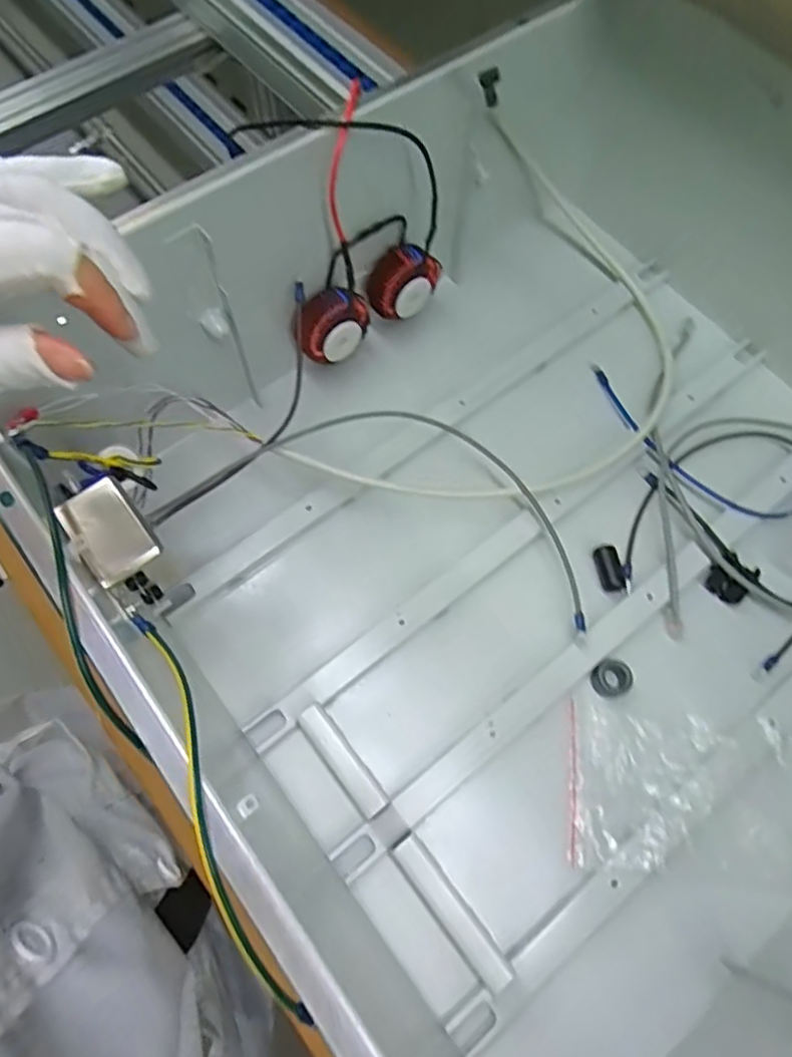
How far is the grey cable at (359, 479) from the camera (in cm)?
53.0
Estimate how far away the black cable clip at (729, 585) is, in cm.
54.9
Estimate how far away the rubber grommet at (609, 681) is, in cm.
50.9
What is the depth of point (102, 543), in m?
0.35
